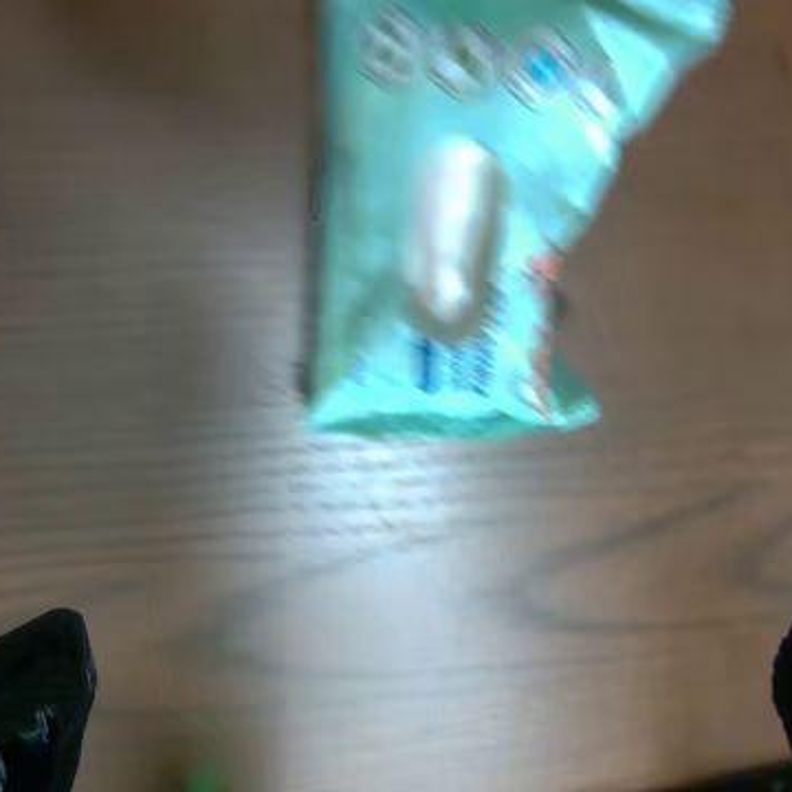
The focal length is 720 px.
Before grasping the teal packet at pixel <493, 95>, what lateral and vertical alignment move is needed in millimeters? -> Getting the TCP in line with the teal packet at pixel <493, 95> takes 13 millimetres to the right and 64 millimetres up.
